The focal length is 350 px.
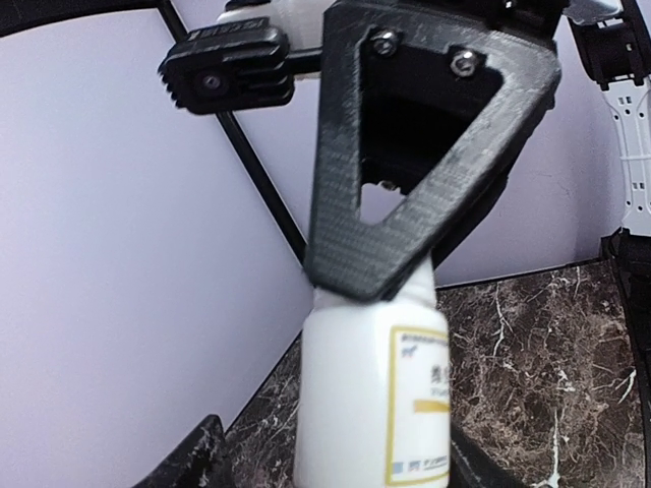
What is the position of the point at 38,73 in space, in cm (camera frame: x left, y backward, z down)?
(54.4, -47.0, -33.5)

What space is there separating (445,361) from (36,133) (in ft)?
2.342

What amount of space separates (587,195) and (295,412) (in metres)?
0.698

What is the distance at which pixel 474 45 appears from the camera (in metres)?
0.070

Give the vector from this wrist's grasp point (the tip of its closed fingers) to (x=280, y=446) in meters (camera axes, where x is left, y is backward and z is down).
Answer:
(0.066, -0.444, 0.296)

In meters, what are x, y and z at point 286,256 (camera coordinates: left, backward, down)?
(0.081, -0.921, 0.029)

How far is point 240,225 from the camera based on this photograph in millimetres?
823

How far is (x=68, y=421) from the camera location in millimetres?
433

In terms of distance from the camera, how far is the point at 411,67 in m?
0.080

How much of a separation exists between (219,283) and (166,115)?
1.321 ft

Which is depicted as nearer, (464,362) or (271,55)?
(271,55)

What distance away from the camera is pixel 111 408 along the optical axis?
0.499 meters

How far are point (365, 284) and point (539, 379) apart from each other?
1.604 ft

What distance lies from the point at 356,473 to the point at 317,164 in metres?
0.062

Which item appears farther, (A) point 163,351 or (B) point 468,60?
(A) point 163,351

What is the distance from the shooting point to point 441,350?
0.210 feet

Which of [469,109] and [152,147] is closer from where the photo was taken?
[469,109]

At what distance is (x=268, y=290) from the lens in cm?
84.5

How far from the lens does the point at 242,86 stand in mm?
127

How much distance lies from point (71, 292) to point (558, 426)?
760mm

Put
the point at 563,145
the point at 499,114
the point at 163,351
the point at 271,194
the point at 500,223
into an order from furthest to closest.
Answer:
the point at 271,194, the point at 500,223, the point at 163,351, the point at 563,145, the point at 499,114

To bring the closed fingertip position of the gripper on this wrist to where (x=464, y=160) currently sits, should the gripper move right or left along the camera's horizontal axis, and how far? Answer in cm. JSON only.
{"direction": "right", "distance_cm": 2.8}

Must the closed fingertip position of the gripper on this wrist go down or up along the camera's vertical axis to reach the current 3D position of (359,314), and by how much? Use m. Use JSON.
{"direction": "up", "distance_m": 0.041}

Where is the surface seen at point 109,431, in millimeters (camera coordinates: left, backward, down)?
(368, -482, 329)

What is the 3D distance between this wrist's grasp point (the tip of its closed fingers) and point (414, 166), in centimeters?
9.1

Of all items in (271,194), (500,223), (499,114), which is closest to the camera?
(499,114)

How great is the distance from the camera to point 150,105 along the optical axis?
0.678 meters
